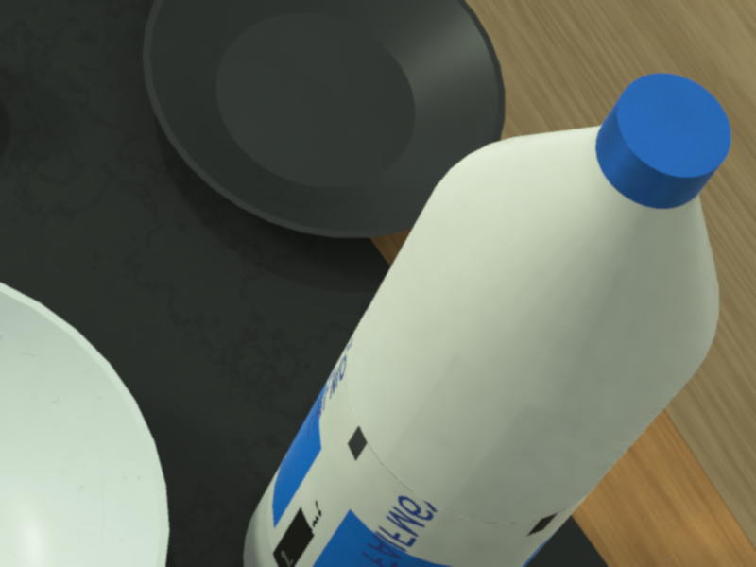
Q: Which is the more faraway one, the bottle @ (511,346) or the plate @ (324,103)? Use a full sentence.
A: Of the bottle @ (511,346) and the plate @ (324,103), the one farther from the camera is the plate.
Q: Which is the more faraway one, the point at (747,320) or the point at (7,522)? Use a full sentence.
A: Of the point at (747,320) and the point at (7,522), the one farther from the camera is the point at (747,320).
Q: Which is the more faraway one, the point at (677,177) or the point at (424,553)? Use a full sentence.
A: Of the point at (677,177) and the point at (424,553), the one farther from the camera is the point at (424,553).
